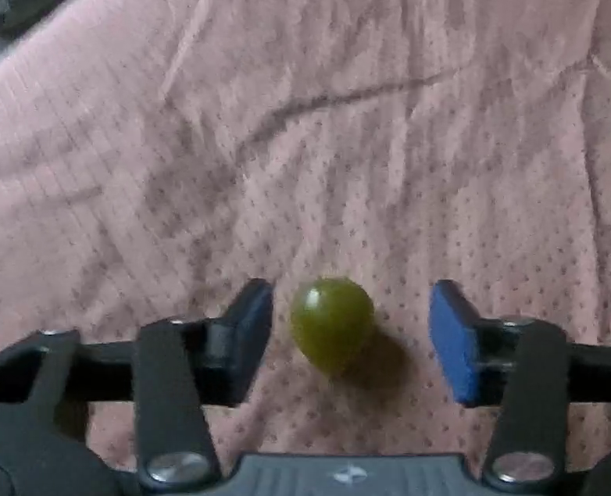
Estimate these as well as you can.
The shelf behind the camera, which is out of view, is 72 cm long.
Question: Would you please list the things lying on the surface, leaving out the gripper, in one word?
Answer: Fruit

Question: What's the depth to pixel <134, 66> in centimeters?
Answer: Pixel <134, 66> sits about 28.4 centimetres away.

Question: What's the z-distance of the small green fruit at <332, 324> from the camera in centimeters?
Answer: Close to 17.9 centimetres.

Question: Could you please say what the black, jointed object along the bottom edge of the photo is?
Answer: A robot gripper

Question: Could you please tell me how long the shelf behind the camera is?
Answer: The shelf behind the camera is 72 cm long.

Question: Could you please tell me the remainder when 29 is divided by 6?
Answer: The remainder is 5

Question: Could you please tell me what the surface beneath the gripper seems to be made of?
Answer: It seems to be made of fabric.

